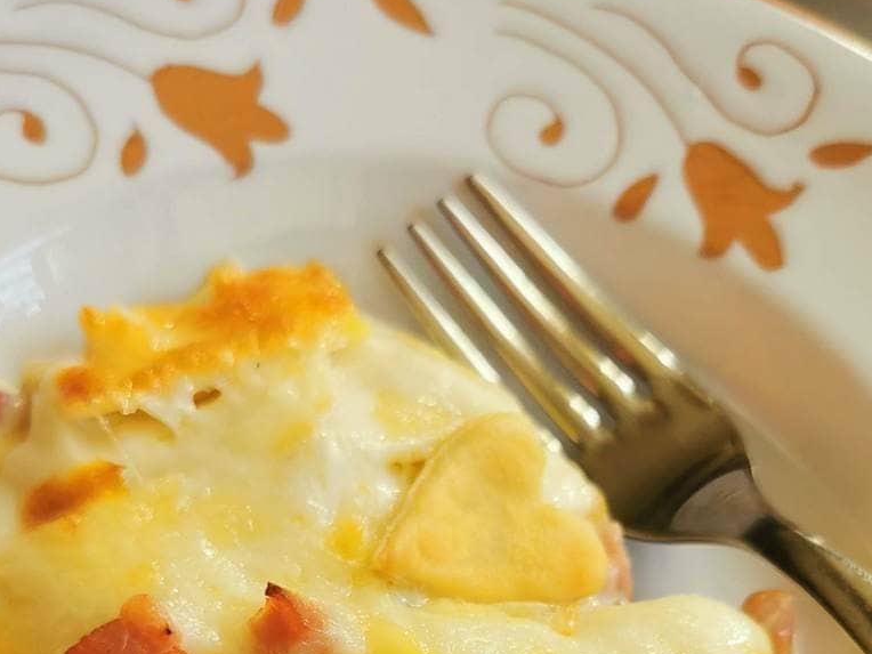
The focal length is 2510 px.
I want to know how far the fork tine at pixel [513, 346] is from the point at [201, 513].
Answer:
around 8.5 cm
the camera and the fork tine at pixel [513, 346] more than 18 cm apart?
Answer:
yep
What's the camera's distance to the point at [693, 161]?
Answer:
around 43.8 cm
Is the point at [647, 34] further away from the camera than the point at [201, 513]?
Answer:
yep
